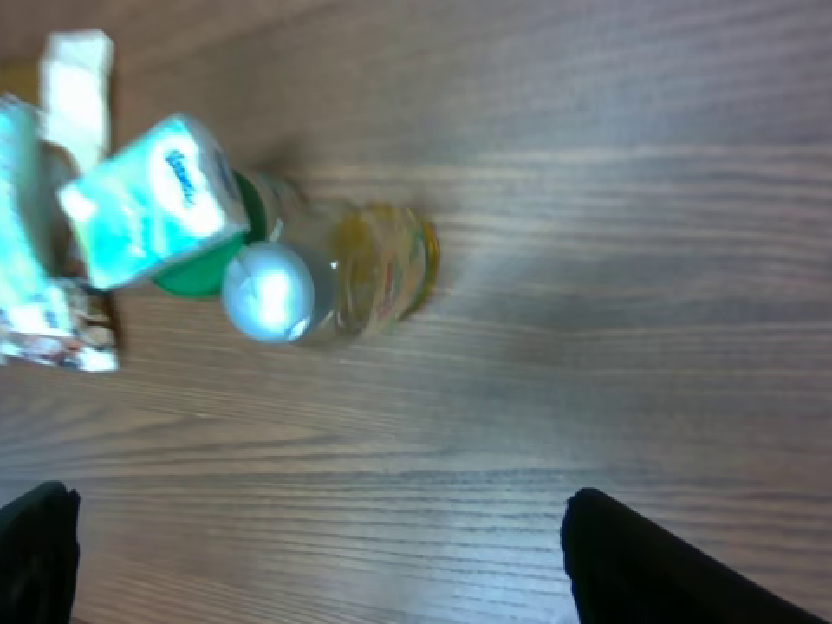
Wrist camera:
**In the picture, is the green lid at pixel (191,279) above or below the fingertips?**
Above.

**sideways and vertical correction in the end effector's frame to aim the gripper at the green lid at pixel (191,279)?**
6.9 centimeters to the left / 2.7 centimeters down.

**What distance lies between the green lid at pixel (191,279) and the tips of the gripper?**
19.2 centimeters.

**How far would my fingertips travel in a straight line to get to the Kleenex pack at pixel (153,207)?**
18.2 centimeters.

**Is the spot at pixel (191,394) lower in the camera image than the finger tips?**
No.

